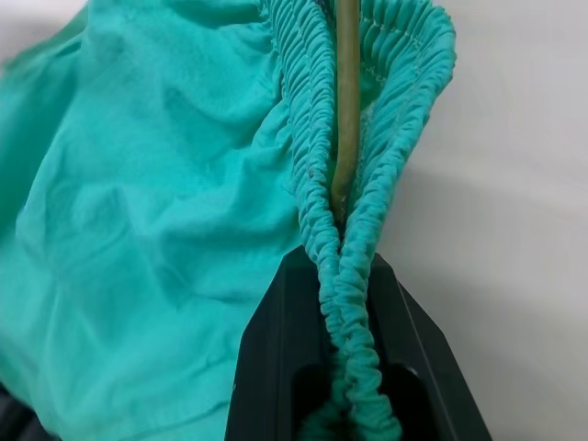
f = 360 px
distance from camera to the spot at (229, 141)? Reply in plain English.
The camera is separated from the spot at (229, 141) by 126 millimetres.
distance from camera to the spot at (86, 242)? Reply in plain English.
The camera is separated from the spot at (86, 242) by 134 millimetres.
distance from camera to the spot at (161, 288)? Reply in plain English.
The camera is separated from the spot at (161, 288) by 120 millimetres.
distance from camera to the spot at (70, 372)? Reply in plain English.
The camera is separated from the spot at (70, 372) by 131 millimetres.
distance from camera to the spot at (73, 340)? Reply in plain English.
The camera is separated from the spot at (73, 340) by 132 millimetres.
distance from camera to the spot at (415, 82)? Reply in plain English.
The camera is separated from the spot at (415, 82) by 76 millimetres.
